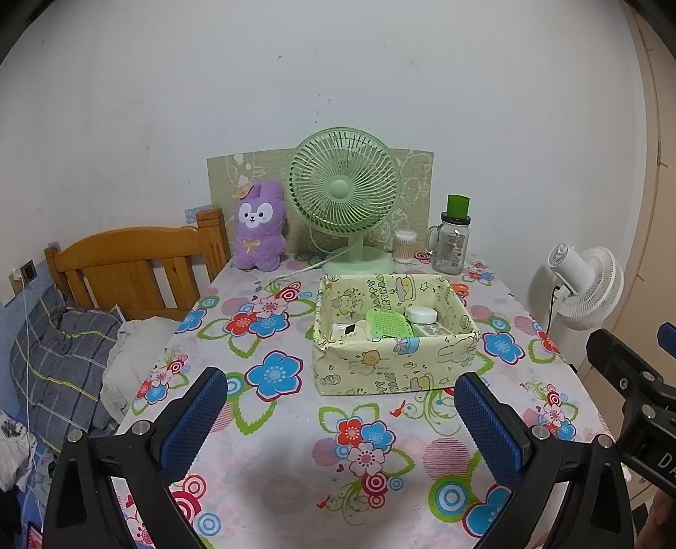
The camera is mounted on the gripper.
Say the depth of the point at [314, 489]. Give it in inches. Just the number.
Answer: 8.6
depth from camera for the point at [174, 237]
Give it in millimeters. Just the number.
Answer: 693
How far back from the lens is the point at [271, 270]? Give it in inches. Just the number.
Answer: 26.1
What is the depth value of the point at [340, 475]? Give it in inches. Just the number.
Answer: 9.2
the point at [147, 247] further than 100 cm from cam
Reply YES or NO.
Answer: NO
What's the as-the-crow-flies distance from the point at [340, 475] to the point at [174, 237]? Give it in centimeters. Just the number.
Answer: 73.9
